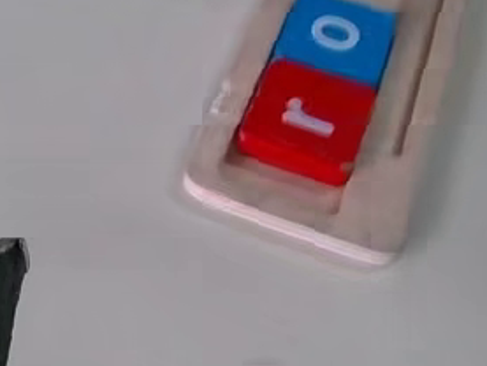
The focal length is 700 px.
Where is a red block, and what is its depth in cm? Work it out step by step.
Pixel: (305, 120)
Opposite edges: (251, 103), (361, 139)
Apparent size = sqrt((361 - 251)**2 + (139 - 103)**2) = 116 px
True size ~ 3.1 cm
Depth = focal length * true size / apparent size = 700 * 3.1 / 116 = 18.7 cm
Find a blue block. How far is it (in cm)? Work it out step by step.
Pixel: (333, 34)
Opposite edges: (286, 20), (389, 51)
Apparent size = sqrt((389 - 286)**2 + (51 - 20)**2) = 108 px
True size ~ 3.1 cm
Depth = focal length * true size / apparent size = 700 * 3.1 / 108 = 20.1 cm
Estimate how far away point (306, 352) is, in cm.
15.9
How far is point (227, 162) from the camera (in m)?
0.179
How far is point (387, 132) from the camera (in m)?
0.190
